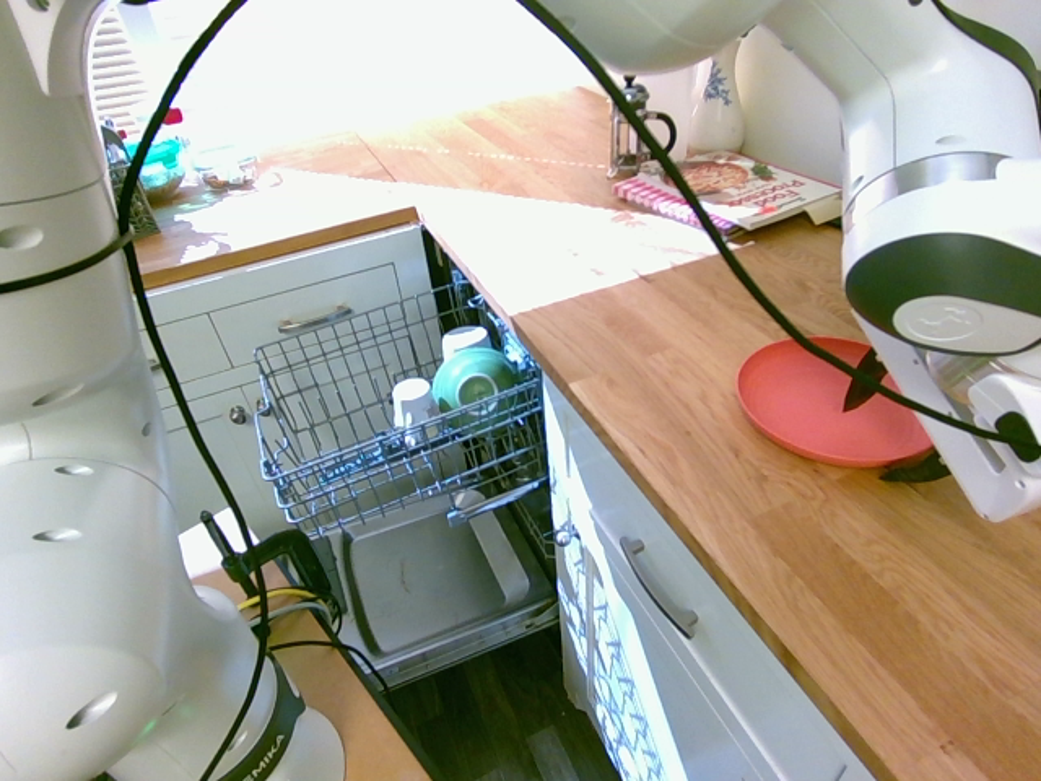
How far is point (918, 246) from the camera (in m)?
0.305
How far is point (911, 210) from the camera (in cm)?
31.0
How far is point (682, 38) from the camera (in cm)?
22.6
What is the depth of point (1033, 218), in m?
0.289
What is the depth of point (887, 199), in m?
0.323
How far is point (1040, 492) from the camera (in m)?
0.395
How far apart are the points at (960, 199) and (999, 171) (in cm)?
2.3
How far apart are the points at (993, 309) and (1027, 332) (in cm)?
2.9
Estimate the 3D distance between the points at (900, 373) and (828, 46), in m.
0.264
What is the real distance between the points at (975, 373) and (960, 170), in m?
0.147
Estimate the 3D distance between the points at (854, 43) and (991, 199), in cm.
11.0
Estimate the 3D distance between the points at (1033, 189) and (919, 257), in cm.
5.3
